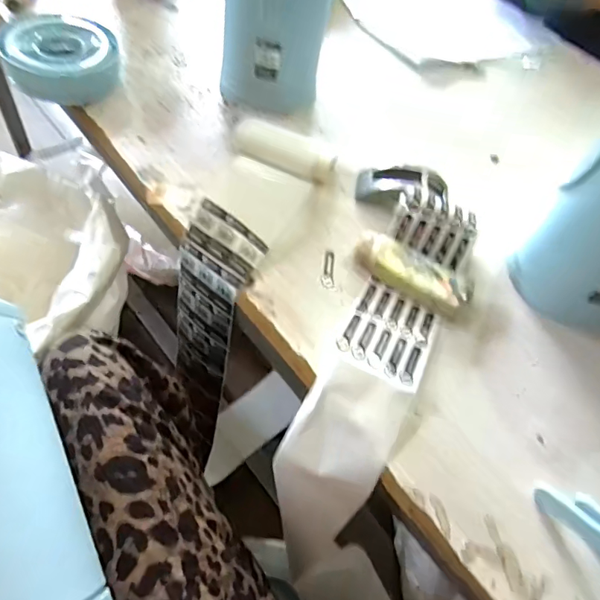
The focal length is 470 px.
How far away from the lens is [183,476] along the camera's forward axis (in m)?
0.49

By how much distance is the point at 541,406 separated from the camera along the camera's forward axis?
1.698 feet

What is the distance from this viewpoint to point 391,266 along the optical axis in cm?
56.2

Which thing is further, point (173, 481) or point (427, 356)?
point (427, 356)

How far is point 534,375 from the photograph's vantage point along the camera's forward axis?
53.6 centimetres

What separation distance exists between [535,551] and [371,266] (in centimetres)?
33.0

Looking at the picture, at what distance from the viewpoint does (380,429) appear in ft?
1.54

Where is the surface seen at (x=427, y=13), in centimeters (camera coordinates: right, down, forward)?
(26.8, -60.2, 99.1)

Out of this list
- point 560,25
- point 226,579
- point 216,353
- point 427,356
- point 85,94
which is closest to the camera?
point 226,579

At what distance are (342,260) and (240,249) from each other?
127 mm

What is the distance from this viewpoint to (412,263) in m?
0.57

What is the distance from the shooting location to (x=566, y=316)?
1.851 feet

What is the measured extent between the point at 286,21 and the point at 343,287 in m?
0.37

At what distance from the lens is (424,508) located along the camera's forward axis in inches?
17.23

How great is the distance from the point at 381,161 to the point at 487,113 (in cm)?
24.2

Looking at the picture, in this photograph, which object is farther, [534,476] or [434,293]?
[434,293]

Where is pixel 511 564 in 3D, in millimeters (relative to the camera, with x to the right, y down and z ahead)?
(188, 236, 421)

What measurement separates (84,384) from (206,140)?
37.6 centimetres

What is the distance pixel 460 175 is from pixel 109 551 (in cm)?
66.0

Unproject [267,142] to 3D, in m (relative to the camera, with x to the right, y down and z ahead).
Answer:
(-0.045, -0.218, 0.653)

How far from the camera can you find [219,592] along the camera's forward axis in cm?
43.9

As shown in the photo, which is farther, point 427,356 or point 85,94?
point 85,94

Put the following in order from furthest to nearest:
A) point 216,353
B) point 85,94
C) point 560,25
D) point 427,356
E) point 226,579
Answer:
point 560,25 > point 85,94 > point 216,353 > point 427,356 > point 226,579
